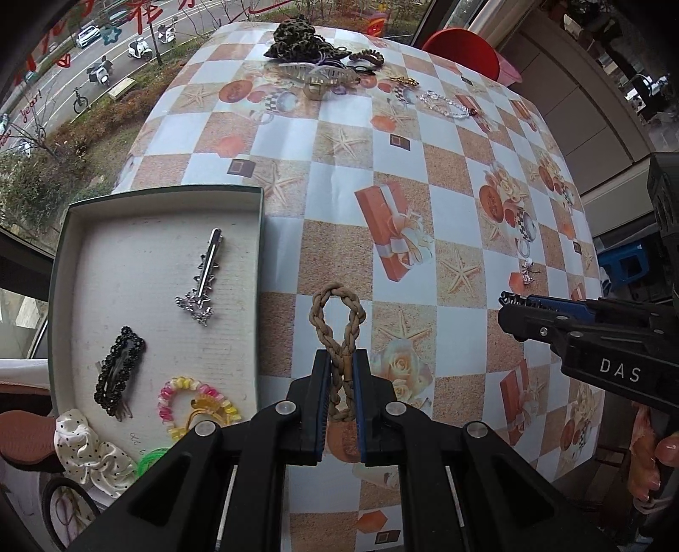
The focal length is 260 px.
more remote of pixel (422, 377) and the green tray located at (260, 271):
pixel (422, 377)
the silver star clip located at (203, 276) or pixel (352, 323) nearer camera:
pixel (352, 323)
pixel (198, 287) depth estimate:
7.3 inches
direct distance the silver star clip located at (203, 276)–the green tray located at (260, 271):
1.9 inches
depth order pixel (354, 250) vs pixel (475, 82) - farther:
pixel (475, 82)
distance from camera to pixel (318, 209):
9.1 inches
